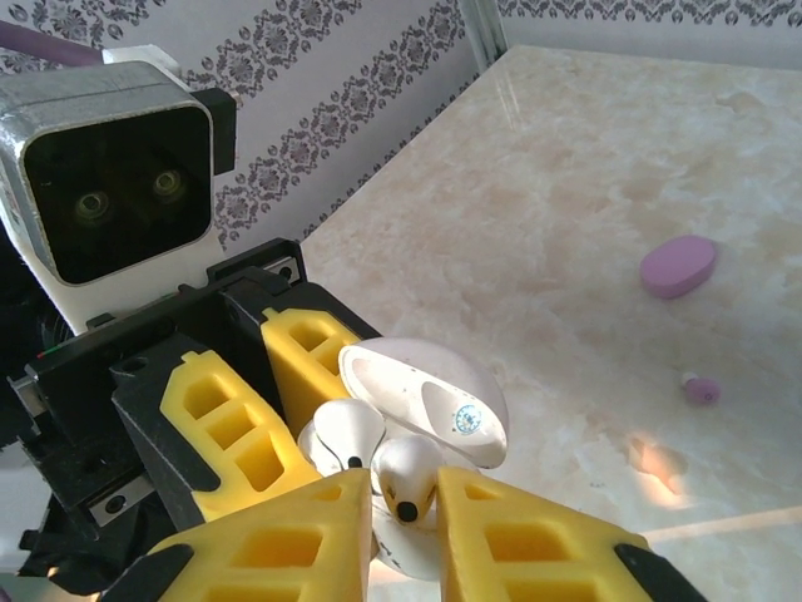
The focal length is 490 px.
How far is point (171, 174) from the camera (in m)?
0.119
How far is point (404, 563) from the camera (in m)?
0.104
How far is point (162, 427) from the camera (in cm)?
11.2
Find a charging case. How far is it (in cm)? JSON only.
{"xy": [424, 385], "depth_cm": 10.8}
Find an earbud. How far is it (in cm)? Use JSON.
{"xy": [703, 391], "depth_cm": 35.4}
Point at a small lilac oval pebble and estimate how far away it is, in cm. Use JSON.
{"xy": [678, 266], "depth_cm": 40.1}
